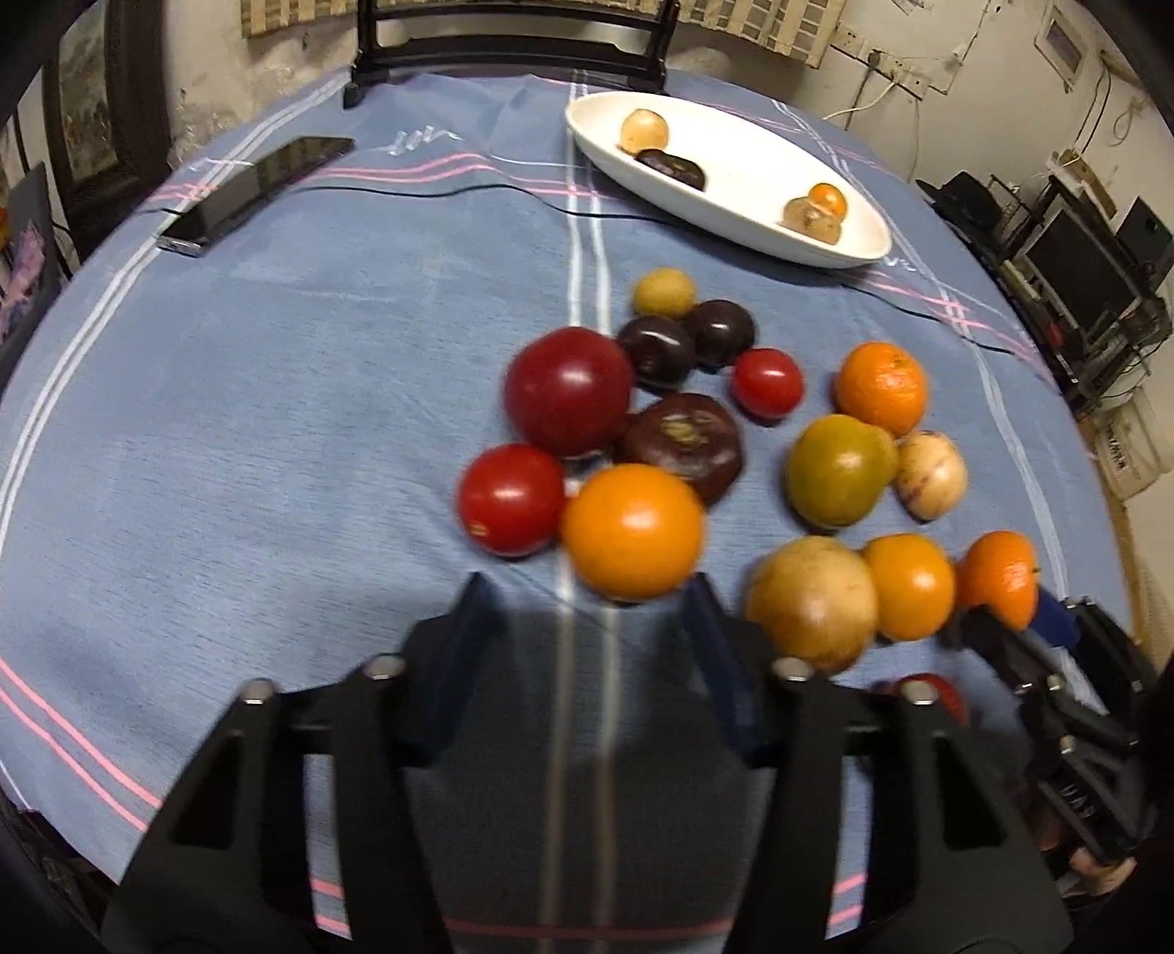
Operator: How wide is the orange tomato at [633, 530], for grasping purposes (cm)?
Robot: 3.7 cm
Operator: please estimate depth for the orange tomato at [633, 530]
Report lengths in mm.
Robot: 106 mm
